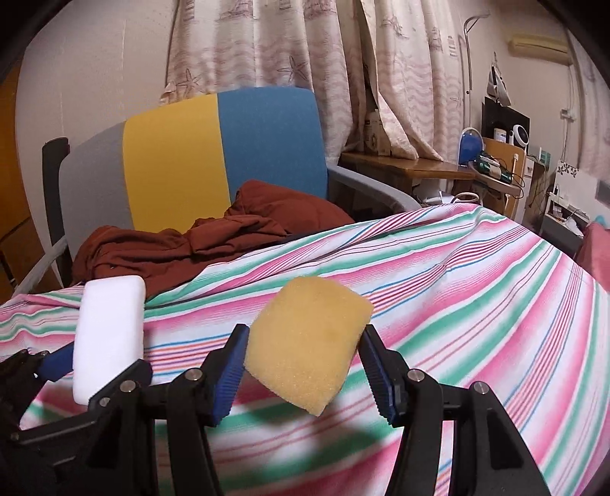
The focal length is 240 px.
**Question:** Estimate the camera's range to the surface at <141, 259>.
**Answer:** The estimated depth of the surface at <141, 259> from the camera is 236 mm.

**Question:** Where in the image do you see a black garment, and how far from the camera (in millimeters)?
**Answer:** No black garment in view, so I can't say.

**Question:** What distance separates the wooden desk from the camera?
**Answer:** The wooden desk sits 748 mm from the camera.

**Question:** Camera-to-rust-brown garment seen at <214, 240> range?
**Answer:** The rust-brown garment seen at <214, 240> appears at a camera distance of 267 mm.

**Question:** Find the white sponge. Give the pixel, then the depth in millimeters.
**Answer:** <111, 332>, 106 mm

